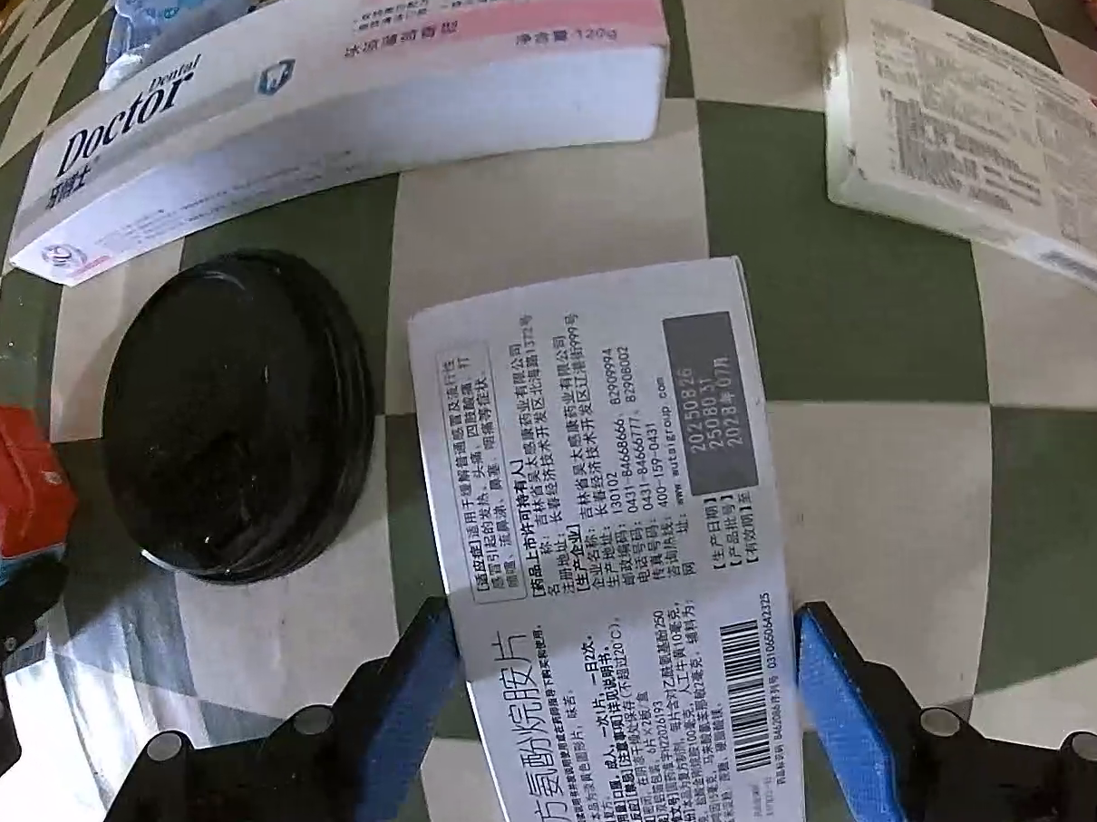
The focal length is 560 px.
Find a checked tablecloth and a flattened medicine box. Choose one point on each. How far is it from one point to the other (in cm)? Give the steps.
Checked tablecloth: at (1056, 482), depth: about 13.4 cm
Flattened medicine box: at (607, 573), depth: about 10.9 cm
Gap across the image: about 13.6 cm
Depth gap = 13.4 - 10.9 = 2.5 cm
Distance = sqrt(gap across the image^2 + depth gap^2) = sqrt(13.6^2 + 2.5^2) = 13.8 cm
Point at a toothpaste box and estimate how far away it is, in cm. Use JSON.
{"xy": [340, 92], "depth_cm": 9.1}
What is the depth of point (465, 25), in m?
0.090
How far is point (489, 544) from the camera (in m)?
0.108
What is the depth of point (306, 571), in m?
0.128
